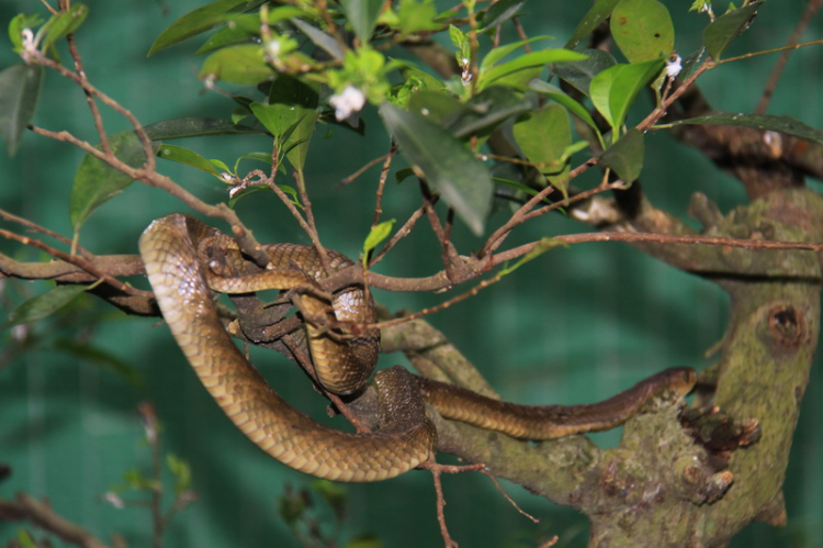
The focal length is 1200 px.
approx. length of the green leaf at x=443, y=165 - 95 mm
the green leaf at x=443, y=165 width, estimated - 31 mm
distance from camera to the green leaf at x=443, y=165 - 761 mm
